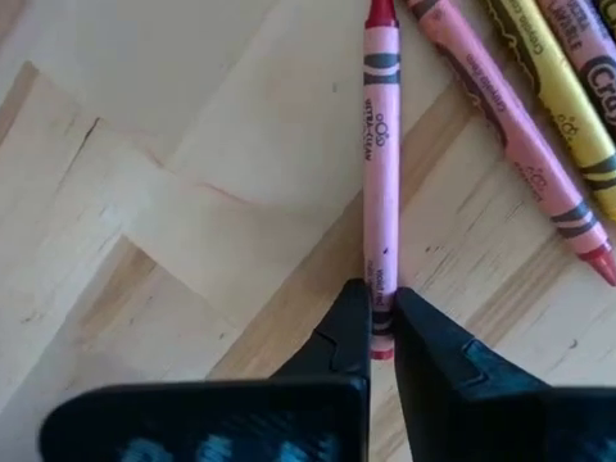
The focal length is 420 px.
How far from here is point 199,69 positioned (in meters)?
0.092

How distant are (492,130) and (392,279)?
3.7 cm

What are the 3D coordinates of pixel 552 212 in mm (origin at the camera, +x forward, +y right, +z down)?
(76, 47, -4)

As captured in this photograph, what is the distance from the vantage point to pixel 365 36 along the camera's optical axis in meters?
0.080

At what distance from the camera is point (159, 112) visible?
9.7cm

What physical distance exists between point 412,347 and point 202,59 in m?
0.074

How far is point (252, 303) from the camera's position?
10.1cm

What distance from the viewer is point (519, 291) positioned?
0.083 meters

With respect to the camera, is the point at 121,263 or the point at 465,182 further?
the point at 121,263

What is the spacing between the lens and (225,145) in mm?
95

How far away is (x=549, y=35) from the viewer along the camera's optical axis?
0.231 feet

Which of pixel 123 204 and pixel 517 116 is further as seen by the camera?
pixel 123 204

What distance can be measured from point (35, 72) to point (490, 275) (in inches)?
4.47

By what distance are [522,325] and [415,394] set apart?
2.9 centimetres

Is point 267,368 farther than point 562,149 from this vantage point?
Yes

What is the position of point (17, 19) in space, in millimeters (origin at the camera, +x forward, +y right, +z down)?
(101, -66, -48)

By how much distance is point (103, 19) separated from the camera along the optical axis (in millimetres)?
96
